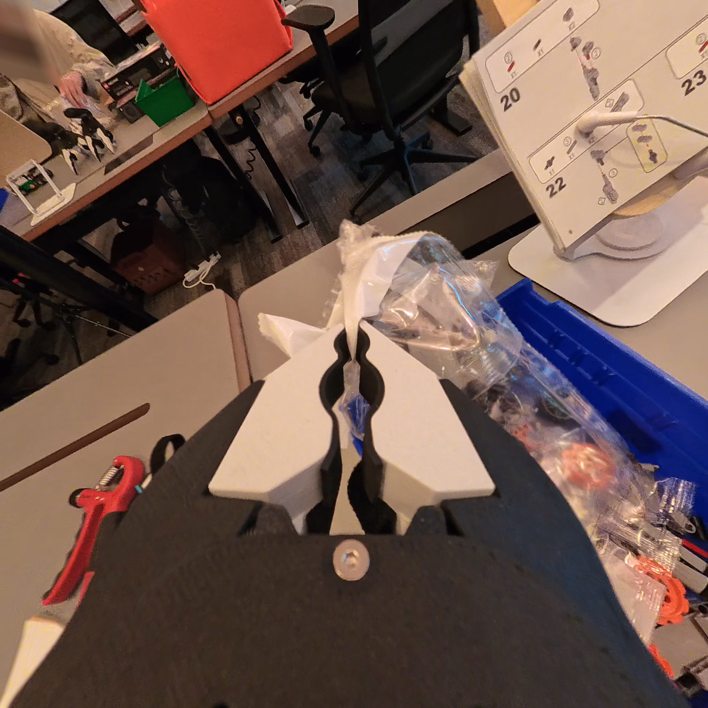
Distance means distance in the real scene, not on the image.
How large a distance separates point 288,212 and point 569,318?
1960 mm

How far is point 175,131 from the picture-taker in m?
1.187

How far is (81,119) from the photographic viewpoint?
129.1cm

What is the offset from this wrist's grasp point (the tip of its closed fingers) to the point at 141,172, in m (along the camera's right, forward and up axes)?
(-0.909, 1.119, 0.763)

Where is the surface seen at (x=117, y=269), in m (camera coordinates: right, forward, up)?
(-1.400, 1.756, 0.502)

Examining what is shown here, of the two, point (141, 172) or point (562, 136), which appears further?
point (141, 172)

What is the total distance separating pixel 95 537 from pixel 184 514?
0.459 metres

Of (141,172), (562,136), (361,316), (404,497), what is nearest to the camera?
(404,497)

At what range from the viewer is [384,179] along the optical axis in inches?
59.75

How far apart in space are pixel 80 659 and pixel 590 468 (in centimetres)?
24.4

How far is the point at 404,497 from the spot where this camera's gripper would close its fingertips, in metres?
0.097

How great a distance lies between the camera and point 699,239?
0.327 meters

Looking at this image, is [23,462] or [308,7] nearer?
[23,462]

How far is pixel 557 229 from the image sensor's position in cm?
19.4

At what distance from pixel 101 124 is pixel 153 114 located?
277 millimetres

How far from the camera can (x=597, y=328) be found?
0.229 meters

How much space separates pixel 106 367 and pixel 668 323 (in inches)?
31.36

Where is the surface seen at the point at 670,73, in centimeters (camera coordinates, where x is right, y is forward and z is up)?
(18.4, 17.2, 16.3)

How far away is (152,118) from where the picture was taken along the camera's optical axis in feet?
4.110

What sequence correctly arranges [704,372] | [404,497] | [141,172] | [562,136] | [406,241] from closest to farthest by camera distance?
[404,497], [406,241], [562,136], [704,372], [141,172]

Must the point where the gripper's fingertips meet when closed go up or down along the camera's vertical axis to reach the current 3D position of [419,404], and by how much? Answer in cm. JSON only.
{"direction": "down", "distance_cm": 3.0}

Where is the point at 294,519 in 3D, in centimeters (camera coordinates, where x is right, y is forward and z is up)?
(-1.4, 7.2, -4.0)

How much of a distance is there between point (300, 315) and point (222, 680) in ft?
1.489

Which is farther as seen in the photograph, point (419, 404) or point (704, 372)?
point (704, 372)

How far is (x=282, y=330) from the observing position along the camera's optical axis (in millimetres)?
144

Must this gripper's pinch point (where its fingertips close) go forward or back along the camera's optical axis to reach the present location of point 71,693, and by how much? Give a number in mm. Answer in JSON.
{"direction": "back", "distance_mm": 114}

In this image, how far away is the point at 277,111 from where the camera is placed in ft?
8.501
